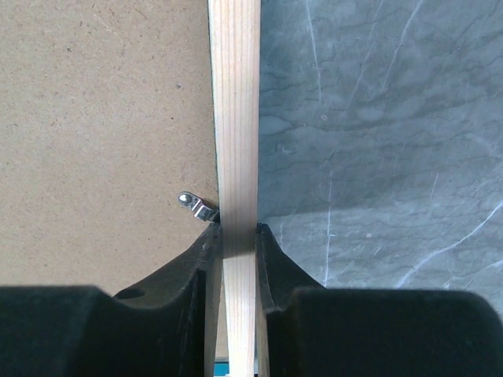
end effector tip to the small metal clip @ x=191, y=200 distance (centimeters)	2.4
